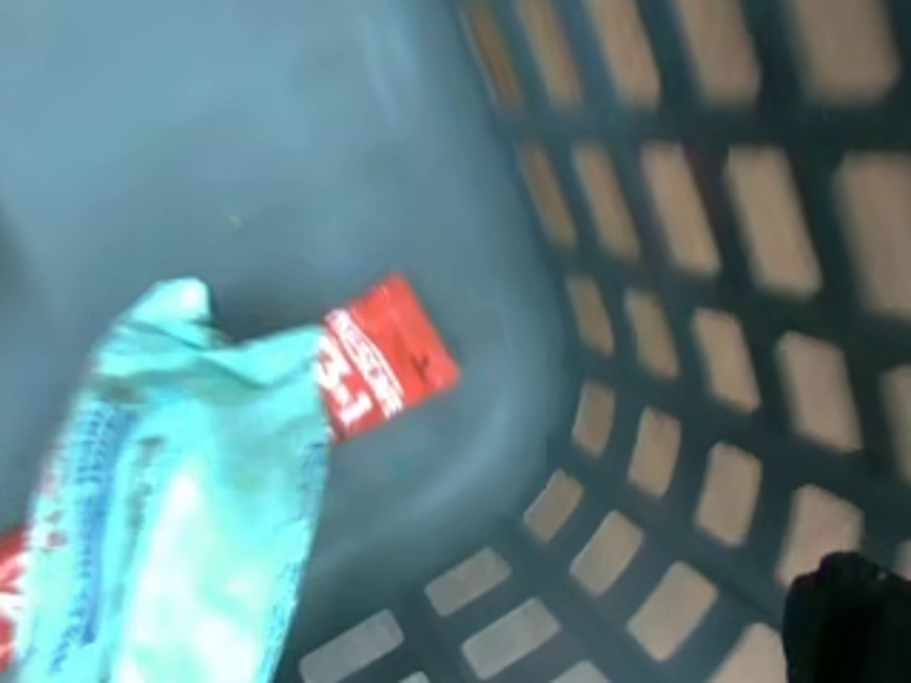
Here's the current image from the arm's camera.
How far sideways must you move the gripper to be aligned with the teal packet?

left: 3.2 centimetres

What's the remaining forward stroke to the teal packet?

roughly 6.2 centimetres

